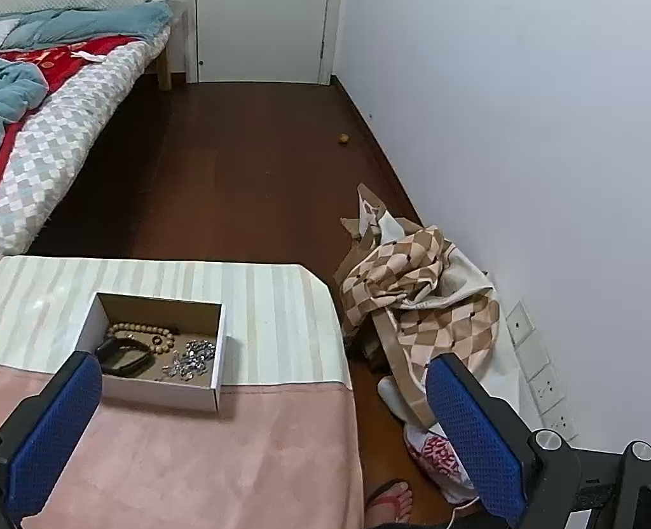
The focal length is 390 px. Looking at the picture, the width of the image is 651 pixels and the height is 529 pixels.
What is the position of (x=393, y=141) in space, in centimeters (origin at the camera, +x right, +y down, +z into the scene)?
(29.8, -51.0, 158.3)

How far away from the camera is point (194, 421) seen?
1.407 ft

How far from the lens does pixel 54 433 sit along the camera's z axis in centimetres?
7.2

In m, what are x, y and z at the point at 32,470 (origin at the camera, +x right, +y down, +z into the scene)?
(-0.062, 0.048, 0.060)

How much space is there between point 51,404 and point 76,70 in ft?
4.825

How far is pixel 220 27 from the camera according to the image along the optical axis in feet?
6.508

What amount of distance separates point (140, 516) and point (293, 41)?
2459 millimetres

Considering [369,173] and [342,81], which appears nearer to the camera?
[369,173]

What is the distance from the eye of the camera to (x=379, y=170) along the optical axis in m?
1.740

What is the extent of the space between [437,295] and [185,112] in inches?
65.35

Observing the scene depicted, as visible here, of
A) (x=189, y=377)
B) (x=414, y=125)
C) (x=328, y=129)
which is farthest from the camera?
(x=328, y=129)

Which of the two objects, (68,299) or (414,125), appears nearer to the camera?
(68,299)

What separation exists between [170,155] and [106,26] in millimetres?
740

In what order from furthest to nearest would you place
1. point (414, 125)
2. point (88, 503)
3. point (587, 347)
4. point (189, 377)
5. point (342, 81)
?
point (342, 81)
point (414, 125)
point (587, 347)
point (189, 377)
point (88, 503)

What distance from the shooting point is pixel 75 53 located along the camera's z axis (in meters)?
1.132

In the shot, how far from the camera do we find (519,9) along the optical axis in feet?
2.316

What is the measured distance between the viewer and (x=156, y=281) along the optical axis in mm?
564

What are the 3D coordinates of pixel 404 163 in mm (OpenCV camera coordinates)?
(319, -395, 1505)

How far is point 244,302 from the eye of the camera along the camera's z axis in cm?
56.7

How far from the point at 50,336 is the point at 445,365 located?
0.554 m

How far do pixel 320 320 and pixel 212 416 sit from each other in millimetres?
206

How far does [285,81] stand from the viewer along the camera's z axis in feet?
7.725

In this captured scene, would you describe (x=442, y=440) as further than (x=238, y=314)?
Yes
